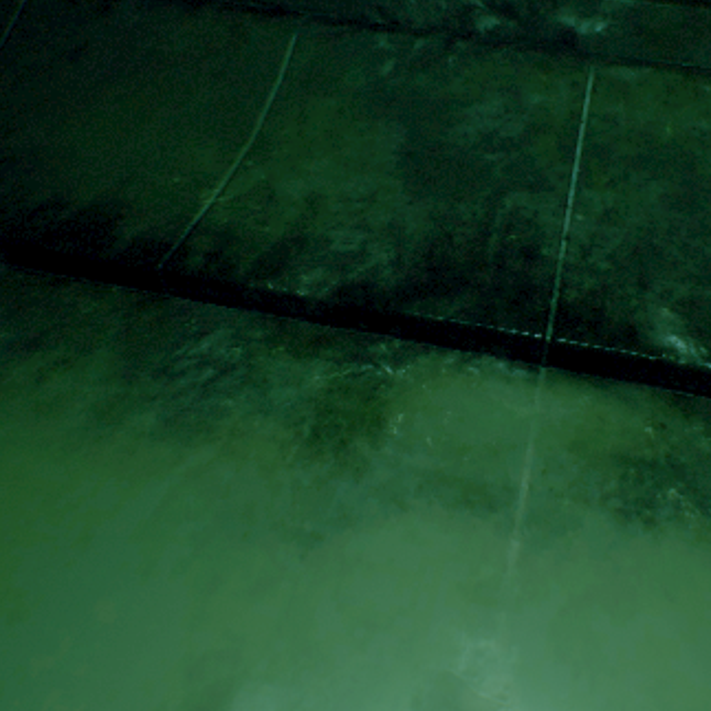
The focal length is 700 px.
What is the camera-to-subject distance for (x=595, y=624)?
162cm

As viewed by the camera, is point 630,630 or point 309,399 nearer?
point 630,630

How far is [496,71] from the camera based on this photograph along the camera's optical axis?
2.68 meters

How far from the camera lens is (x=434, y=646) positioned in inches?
63.9

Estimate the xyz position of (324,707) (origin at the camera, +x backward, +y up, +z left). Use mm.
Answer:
(-1566, -690, 42)

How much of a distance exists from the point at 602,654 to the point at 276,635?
71 centimetres

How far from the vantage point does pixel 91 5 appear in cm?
313

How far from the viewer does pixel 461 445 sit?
1968mm

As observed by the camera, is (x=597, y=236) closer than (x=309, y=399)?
No

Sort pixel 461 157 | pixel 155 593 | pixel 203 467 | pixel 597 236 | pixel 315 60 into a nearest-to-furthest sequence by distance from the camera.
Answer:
1. pixel 155 593
2. pixel 203 467
3. pixel 597 236
4. pixel 461 157
5. pixel 315 60

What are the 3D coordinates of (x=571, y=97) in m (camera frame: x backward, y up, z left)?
(-2.58, 1.02, -0.85)

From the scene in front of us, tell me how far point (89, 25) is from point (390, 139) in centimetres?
148

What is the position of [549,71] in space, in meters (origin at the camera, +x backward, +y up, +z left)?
(-2.63, 1.15, -0.78)

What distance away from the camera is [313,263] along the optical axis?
233 centimetres

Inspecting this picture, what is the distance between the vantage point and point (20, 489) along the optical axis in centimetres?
198

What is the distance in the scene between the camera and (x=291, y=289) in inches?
89.1

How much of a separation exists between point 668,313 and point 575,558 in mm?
832

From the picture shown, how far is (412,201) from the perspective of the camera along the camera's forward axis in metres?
2.49

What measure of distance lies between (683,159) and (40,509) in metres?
2.30

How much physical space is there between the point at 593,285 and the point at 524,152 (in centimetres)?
67

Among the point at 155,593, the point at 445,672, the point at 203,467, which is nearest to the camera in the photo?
the point at 445,672

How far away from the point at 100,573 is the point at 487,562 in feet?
2.90

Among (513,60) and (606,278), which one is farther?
(513,60)
